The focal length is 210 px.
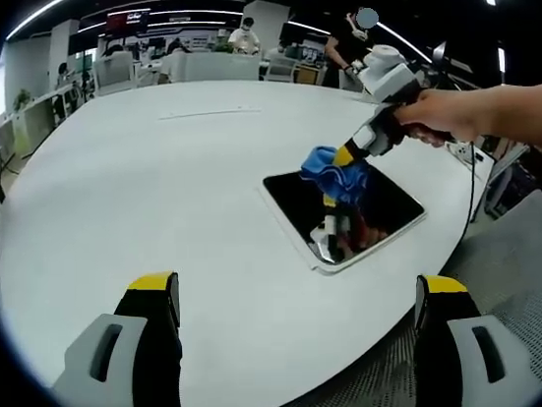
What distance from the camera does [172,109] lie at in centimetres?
57.6

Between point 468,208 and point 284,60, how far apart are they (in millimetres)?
3328

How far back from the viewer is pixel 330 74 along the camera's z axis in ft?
4.850

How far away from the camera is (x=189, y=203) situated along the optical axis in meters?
0.264

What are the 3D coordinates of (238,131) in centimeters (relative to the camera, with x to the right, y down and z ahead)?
(-7.9, -16.9, 46.9)

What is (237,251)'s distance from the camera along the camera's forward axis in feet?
0.710

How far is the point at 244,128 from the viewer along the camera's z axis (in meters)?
0.486

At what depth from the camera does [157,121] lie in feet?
1.642

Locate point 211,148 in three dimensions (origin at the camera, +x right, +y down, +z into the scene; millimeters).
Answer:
(-117, -105, 389)

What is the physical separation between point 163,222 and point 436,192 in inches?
20.18

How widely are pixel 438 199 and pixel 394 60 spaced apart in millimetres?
300

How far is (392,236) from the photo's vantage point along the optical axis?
0.792ft

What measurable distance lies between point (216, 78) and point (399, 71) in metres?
1.134

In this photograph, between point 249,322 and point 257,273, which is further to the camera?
point 257,273

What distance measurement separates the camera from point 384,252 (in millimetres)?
225

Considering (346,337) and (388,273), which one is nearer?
(346,337)

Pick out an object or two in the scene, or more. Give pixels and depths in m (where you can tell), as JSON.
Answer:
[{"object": "bunched blue cloth", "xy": [333, 174], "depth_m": 0.298}, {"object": "grey mesh chair", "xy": [522, 285]}, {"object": "big white round table", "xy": [149, 177], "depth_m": 0.300}, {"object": "dark rectangular mirror", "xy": [380, 211]}, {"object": "cable", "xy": [472, 169]}]
